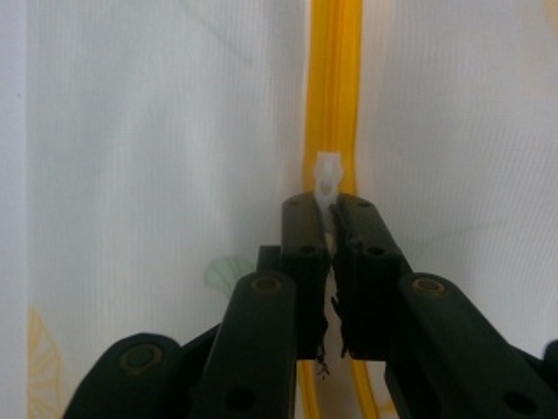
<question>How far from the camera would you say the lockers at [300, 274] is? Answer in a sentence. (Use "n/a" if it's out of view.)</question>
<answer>n/a</answer>
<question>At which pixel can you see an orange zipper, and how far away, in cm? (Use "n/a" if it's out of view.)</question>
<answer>[332, 89], 11.1 cm</answer>
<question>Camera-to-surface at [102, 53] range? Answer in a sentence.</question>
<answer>The surface at [102, 53] sits about 11.9 cm away.</answer>
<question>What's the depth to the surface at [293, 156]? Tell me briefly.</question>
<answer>Approximately 11.7 cm.</answer>
